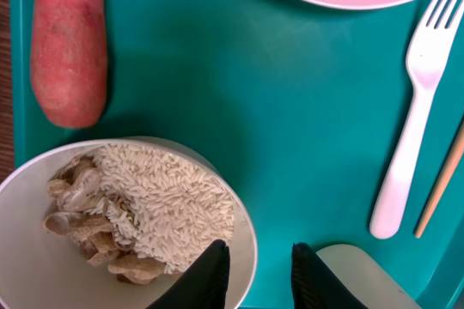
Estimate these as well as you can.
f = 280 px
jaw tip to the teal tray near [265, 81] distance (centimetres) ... 9.6
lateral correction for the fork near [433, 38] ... right
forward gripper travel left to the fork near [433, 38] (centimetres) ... 9.5
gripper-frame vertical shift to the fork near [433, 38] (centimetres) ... up by 6.3
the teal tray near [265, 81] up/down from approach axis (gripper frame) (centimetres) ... up by 4.1
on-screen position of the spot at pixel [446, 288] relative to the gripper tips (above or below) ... below
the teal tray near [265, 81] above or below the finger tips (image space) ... above
